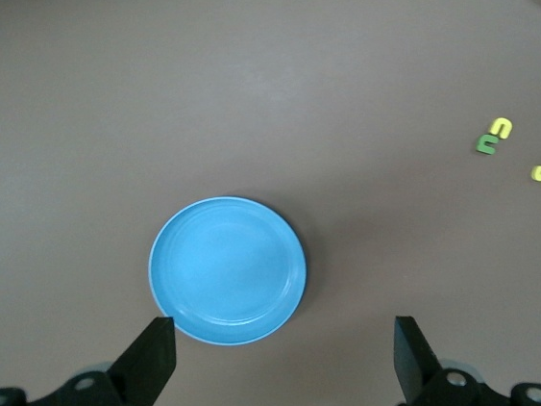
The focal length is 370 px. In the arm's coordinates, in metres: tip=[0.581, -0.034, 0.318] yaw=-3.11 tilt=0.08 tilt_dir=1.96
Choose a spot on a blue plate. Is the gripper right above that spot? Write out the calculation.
Blue plate: pixel (228, 267)
Going straight down, the gripper lands at: (294, 190)
Error right in the picture ≈ -0.089 m
Error up in the picture ≈ -0.099 m
Picture right, in the arm's axes = (cos(yaw), sin(yaw)) = (cos(-3.11), sin(-3.11)) = (-1.000, -0.032)
Picture up, in the arm's axes = (-sin(yaw), cos(yaw)) = (0.032, -1.000)
Move = error right × picture right + error up × picture up = -0.089 × (-1.000, -0.032) + (-0.099) × (0.032, -1.000) = (0.086, 0.102) m
New position = tip + move = (0.581, -0.034) + (0.086, 0.102) = (0.667, 0.068) m
Distance to move = √(0.086² + 0.102²) = 0.133 m
Lined up (within 0.02 m)? 0.133 ≥ 0.02, so no
